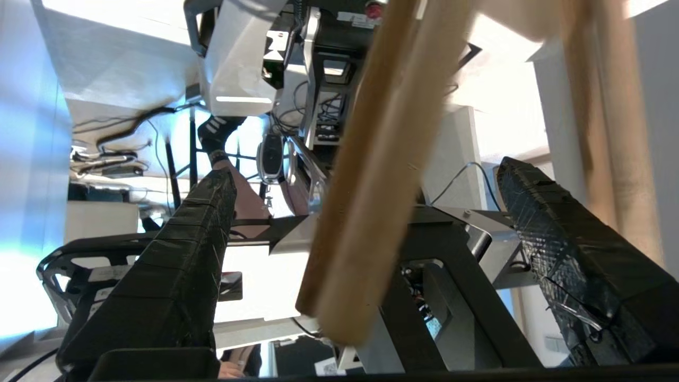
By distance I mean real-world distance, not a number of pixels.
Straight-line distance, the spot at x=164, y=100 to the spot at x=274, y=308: 1.022 meters.
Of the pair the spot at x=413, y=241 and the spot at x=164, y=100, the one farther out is the spot at x=164, y=100.
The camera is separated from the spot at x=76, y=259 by 0.355 meters.
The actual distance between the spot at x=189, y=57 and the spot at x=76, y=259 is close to 0.804 meters.
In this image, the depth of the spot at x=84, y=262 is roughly 0.359 meters.
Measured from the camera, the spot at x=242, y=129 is 1.481 meters away.
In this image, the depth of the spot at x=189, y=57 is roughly 0.992 meters.
